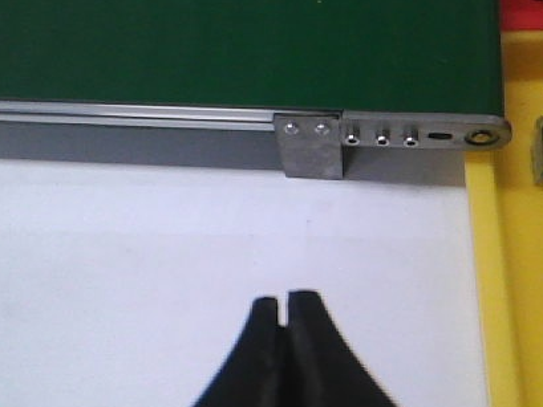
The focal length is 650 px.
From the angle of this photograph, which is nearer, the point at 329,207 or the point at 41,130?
the point at 329,207

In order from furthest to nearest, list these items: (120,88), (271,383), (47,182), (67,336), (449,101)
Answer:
(47,182) > (67,336) > (120,88) > (449,101) > (271,383)

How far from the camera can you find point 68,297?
1.204 feet

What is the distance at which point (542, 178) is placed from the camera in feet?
1.144

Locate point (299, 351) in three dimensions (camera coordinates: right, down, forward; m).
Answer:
(0.004, 0.021, 0.092)

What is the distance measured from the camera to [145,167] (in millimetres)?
393

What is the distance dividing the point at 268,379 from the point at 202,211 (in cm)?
29.6

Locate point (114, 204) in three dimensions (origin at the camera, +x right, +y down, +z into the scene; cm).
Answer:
(-9.2, 0.1, 38.6)

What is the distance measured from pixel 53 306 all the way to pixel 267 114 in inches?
6.33

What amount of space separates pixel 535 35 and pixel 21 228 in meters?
0.315

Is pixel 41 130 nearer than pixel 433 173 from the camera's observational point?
No

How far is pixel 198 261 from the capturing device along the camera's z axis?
36.7cm

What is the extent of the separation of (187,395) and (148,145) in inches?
5.89

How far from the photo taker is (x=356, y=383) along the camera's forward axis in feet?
0.275

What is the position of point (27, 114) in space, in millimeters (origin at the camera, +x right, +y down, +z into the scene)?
(-128, -47, 343)

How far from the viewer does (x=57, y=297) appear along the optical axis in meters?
0.368

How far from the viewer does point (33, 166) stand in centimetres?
40.2

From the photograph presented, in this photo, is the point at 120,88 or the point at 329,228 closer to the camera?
the point at 120,88

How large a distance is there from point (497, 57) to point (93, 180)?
0.238 meters

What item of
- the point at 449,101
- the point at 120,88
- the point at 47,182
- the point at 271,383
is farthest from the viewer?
the point at 47,182

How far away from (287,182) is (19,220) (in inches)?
6.26

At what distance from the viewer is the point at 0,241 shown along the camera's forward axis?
38.5 cm

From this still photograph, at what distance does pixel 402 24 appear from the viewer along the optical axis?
1.084 ft
